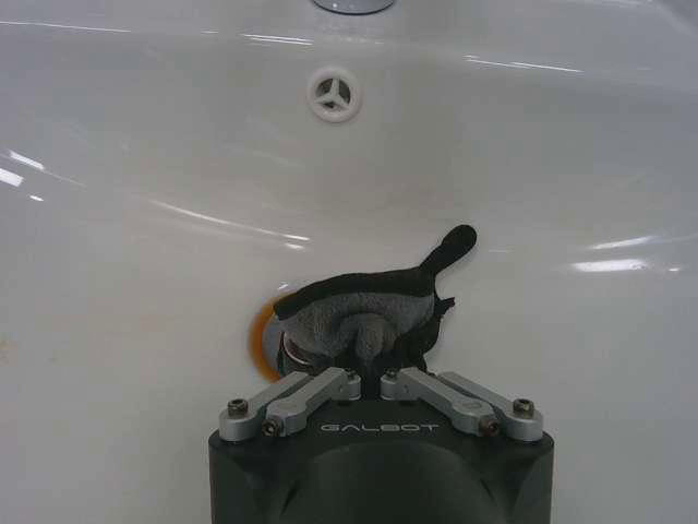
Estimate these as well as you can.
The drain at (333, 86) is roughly 3 cm across.
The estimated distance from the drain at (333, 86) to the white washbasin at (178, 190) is 12 cm.
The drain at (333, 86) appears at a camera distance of 22 cm.
